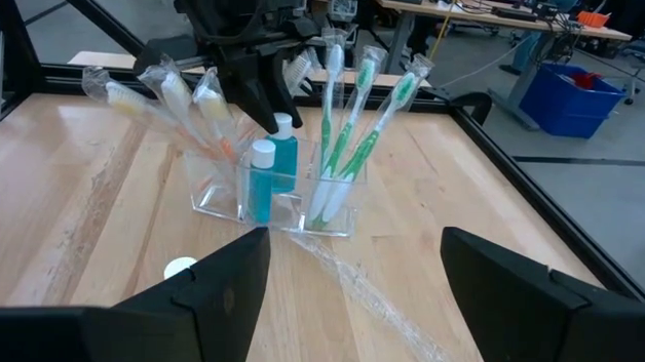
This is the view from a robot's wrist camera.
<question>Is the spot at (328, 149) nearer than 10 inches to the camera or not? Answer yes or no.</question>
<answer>No</answer>
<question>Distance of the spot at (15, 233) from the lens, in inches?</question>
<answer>12.3 inches</answer>
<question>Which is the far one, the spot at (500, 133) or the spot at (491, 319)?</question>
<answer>The spot at (500, 133)</answer>
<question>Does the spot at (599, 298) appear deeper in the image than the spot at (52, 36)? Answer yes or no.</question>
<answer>No</answer>
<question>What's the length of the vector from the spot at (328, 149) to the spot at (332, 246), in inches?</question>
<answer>4.1 inches</answer>
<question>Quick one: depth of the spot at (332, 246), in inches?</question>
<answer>13.9 inches</answer>
